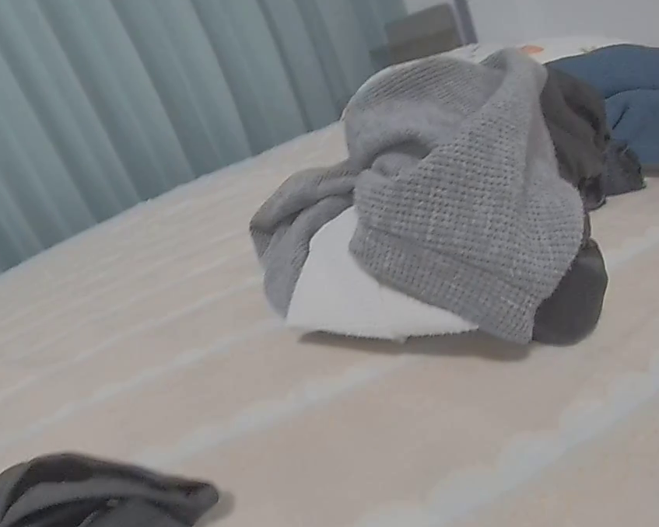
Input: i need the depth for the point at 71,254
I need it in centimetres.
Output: 70.5 cm or so.
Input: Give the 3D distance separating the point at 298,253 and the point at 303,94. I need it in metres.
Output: Just about 1.303 m.
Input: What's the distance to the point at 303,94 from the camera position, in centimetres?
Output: Maybe 142.1 cm.
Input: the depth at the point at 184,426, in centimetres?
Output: Somewhere near 17.4 cm.
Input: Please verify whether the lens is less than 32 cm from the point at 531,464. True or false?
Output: True.
